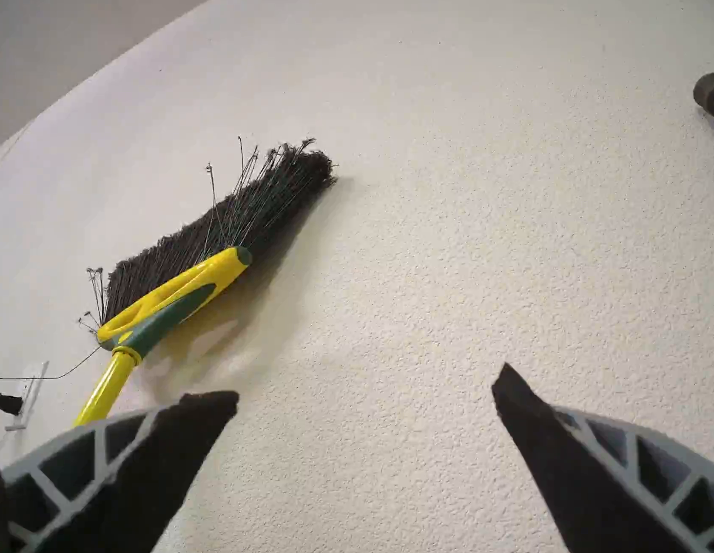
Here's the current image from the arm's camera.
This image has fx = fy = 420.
Tell me: the spot at pixel (393, 472) or the spot at pixel (40, 298), which is nearer the camera? Answer in a sentence.

Comparing the spot at pixel (393, 472) and the spot at pixel (40, 298), the smaller distance from the camera belongs to the spot at pixel (393, 472).

how about the spot at pixel (436, 460), is it farther than 100 mm from the camera
Reply YES or NO.

YES

The spot at pixel (502, 435) — depth in millimetres? Answer in a sentence.

The range from the camera to the spot at pixel (502, 435) is 308 mm.

Distance of the spot at pixel (448, 401) from the lens in millimetres? Answer in a sentence.

From the viewpoint of this photo, the spot at pixel (448, 401) is 340 mm away.

Judging from the image, how far is the spot at pixel (400, 493) from the spot at pixel (40, 298) in millimetres? Answer in a sentence.

Taking depth into account, the spot at pixel (400, 493) and the spot at pixel (40, 298) are 842 mm apart.

Can you estimate how far the spot at pixel (502, 435) is from the spot at pixel (418, 436) in millimetres? Answer in a sentence.

In the real scene, the spot at pixel (418, 436) and the spot at pixel (502, 435) are separated by 68 mm, point to point.

What is the true 3D distance from the spot at pixel (436, 460) to the spot at pixel (448, 401) in millimetres? Answer in a sentence.

The distance of the spot at pixel (436, 460) from the spot at pixel (448, 401) is about 49 mm.

